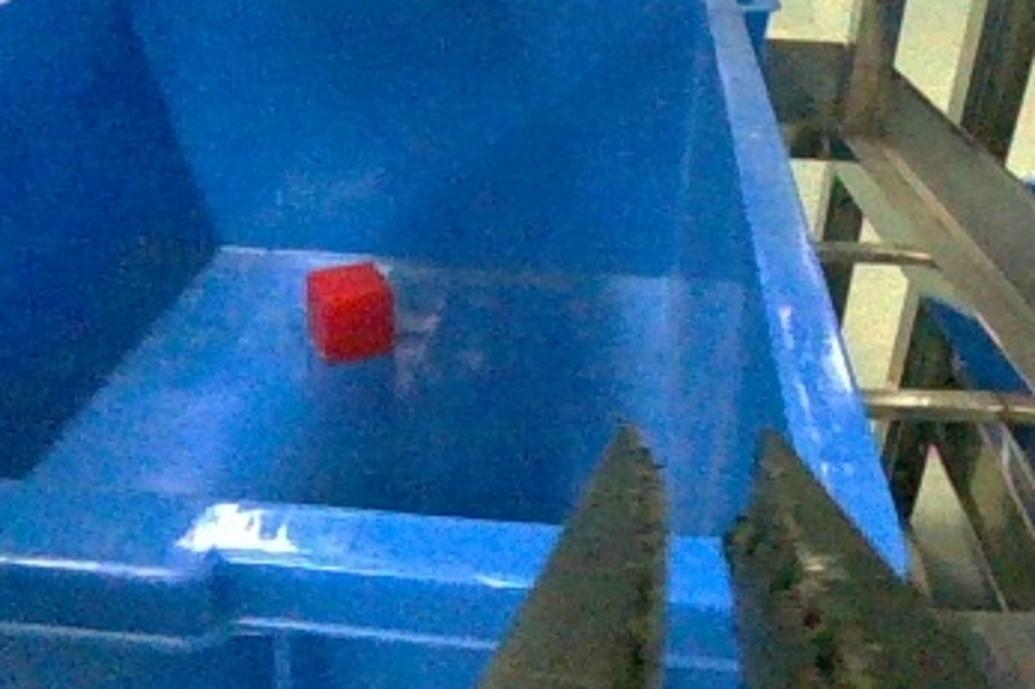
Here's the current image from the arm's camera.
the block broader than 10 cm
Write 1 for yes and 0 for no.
0
